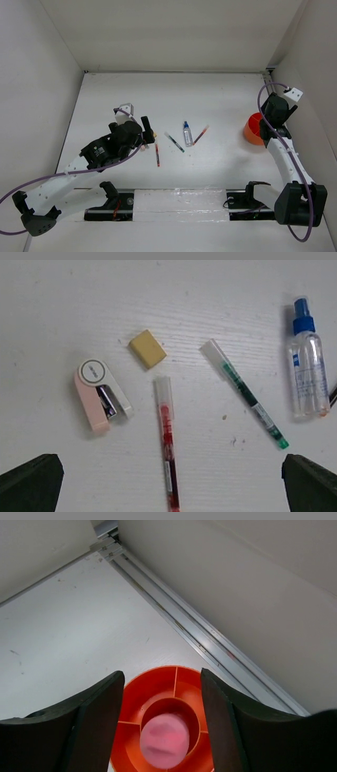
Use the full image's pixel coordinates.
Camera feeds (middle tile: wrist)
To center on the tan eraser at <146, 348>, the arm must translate left.
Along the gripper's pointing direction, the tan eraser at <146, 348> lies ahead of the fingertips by 20 cm.
